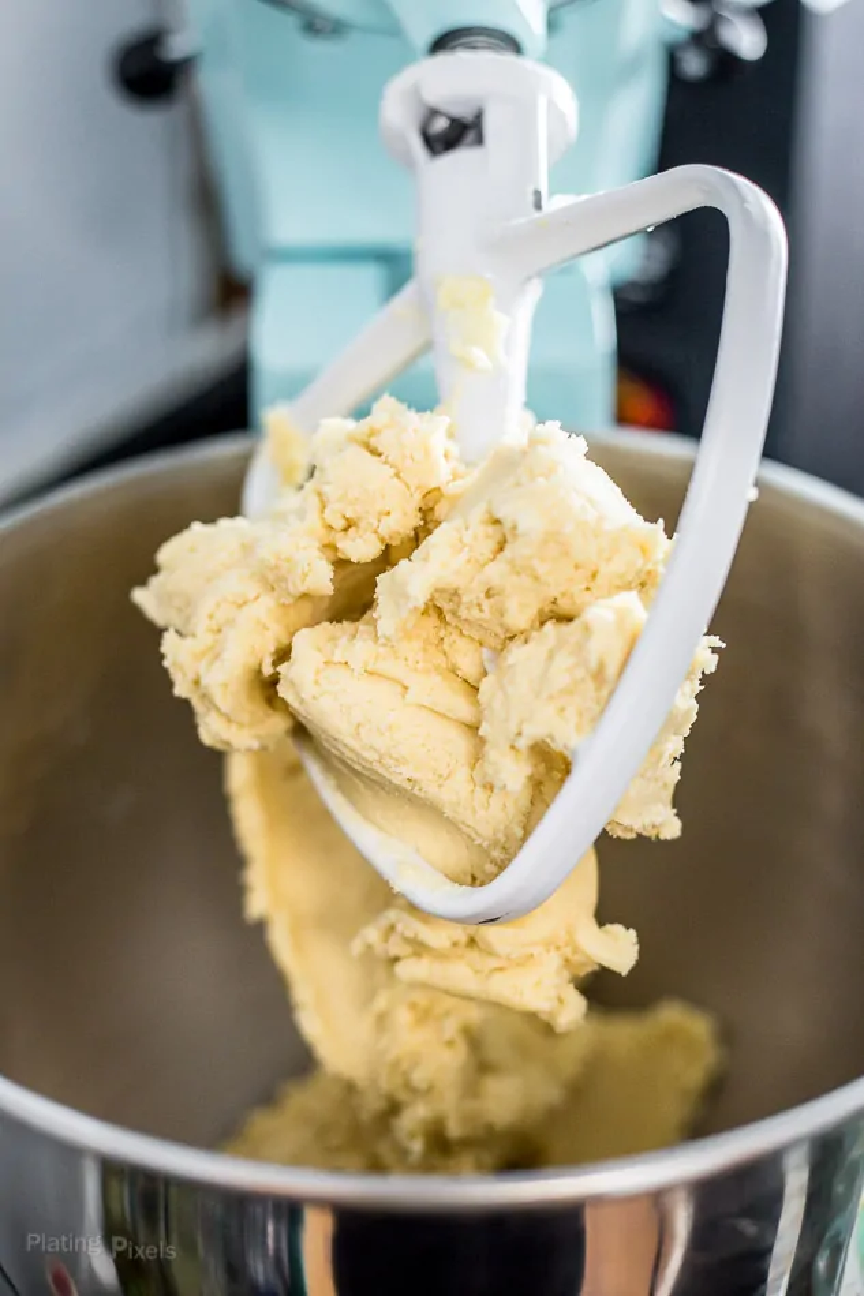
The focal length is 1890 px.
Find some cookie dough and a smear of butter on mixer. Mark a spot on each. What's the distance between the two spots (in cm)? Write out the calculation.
Cookie dough: at (434, 759), depth: about 37.4 cm
Smear of butter on mixer: at (472, 321), depth: about 39.5 cm
Difference across the image: about 9.1 cm
Depth difference = 39.5 - 37.4 = 2.1 cm
Total distance = sqrt(difference across the image^2 + depth difference^2) = sqrt(9.1^2 + 2.1^2) = 9.3 cm
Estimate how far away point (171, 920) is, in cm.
52.2
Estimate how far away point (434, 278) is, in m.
0.402
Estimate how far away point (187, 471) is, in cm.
49.9
